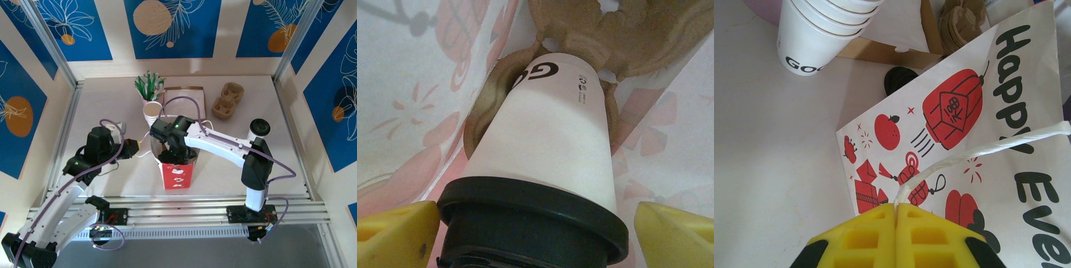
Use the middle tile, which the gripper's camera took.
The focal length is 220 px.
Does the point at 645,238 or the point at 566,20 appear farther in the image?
the point at 566,20

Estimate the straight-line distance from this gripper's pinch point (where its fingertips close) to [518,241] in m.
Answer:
0.02

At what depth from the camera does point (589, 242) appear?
7.8cm

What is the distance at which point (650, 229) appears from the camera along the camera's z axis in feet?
0.27

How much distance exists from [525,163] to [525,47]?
0.417 ft

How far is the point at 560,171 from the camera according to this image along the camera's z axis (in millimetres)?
88

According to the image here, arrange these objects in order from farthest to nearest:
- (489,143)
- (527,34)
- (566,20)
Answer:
1. (527,34)
2. (566,20)
3. (489,143)

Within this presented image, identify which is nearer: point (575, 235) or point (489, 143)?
point (575, 235)

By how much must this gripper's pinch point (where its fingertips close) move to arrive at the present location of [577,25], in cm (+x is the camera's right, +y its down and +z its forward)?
(3.0, -11.3, 6.6)

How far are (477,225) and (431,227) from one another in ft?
0.08

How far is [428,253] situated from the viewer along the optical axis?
0.09 m

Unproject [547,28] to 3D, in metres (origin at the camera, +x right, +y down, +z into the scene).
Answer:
(0.010, -0.080, 0.165)

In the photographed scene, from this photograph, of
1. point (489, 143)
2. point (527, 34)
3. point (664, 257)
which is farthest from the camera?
point (527, 34)

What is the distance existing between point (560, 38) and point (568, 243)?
0.14m

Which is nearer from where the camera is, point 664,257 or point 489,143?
point 664,257

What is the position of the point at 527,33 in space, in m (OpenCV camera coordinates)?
(-0.006, -0.082, 0.179)

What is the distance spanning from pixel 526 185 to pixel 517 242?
0.02 m

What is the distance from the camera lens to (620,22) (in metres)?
0.16

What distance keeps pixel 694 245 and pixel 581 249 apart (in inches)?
1.30

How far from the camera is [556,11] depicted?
15.8 cm

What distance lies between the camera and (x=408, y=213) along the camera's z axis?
7.8 cm

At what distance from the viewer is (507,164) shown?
3.52 inches

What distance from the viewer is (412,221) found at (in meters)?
0.08

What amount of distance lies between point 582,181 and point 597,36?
0.12 m

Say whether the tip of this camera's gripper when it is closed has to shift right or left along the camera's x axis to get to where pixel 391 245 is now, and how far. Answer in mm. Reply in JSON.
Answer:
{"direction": "left", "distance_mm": 44}

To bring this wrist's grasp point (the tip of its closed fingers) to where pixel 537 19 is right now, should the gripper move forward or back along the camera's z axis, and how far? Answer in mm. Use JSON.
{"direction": "forward", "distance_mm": 66}

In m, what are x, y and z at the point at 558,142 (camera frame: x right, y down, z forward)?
(0.011, 0.004, 0.098)
